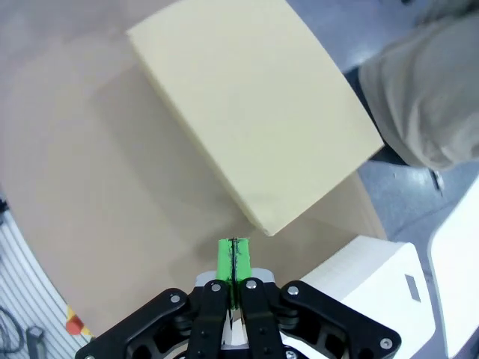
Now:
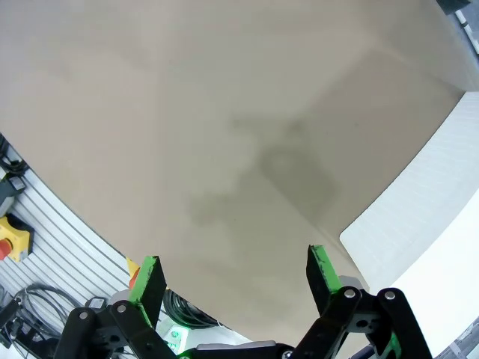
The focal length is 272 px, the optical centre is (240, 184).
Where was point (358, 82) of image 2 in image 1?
[253, 223]
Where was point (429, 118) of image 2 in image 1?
[313, 254]
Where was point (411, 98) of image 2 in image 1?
[297, 238]
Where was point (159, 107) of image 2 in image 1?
[110, 212]
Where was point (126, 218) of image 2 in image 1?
[73, 277]
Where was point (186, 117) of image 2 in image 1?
[126, 224]
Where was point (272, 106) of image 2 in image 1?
[184, 231]
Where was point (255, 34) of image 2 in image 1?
[184, 178]
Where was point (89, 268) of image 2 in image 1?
[36, 302]
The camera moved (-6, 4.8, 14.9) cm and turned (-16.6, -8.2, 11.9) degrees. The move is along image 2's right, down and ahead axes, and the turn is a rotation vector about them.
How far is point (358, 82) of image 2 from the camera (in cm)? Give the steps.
Match in image 1: (253, 223)
Lens distortion: too large to triangulate
Depth by eye: about 29.6 cm
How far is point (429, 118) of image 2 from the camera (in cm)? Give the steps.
Match in image 1: (313, 254)
Lens distortion: too large to triangulate
Depth by eye: about 31.0 cm
